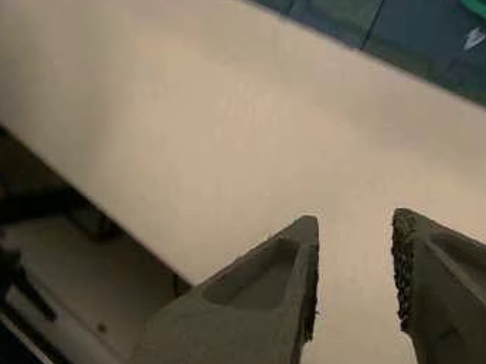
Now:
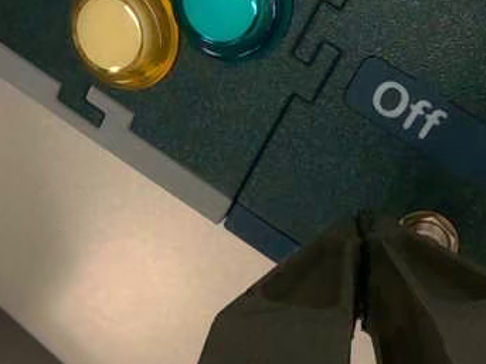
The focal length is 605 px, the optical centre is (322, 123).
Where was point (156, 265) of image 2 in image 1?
[177, 109]
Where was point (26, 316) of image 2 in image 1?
[84, 174]
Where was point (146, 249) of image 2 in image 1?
[170, 99]
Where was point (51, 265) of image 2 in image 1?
[105, 128]
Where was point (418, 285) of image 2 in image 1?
on the gripper
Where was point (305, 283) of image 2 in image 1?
on the gripper
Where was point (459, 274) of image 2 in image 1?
on the gripper
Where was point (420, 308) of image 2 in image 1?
on the gripper
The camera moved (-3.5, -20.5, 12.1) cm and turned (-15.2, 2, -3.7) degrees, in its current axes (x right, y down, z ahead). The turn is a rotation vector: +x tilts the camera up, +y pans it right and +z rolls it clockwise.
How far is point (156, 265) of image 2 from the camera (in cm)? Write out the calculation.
In image 1: (177, 109)
Lens distortion: small
With the camera's turn undone = (177, 109) rotated by (15.2, -2, 3.7) degrees = (154, -68)
Parallax in y = -68 - 265 = -333 px
Pixels from centre = -68 - 123 = -191 px
Depth = (focal length · move down - pixels from centre · move ahead) / parallax = (605 · (-20.5) - (-191) · 12.1) / (-333) = (-12402.5 - (-2311.1)) / (-333) = -10091.4 / (-333) = 30.3 cm
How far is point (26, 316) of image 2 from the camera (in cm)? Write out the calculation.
In image 1: (84, 174)
Lens distortion: small
With the camera's turn undone = (84, 174) rotated by (15.2, -2, 3.7) degrees = (57, -5)
Parallax in y = -5 - 316 = -321 px
Pixels from centre = -5 - 123 = -128 px
Depth = (focal length · move down - pixels from centre · move ahead) / parallax = (605 · (-20.5) - (-128) · 12.1) / (-321) = (-12402.5 - (-1548.8)) / (-321) = -10853.7 / (-321) = 33.8 cm
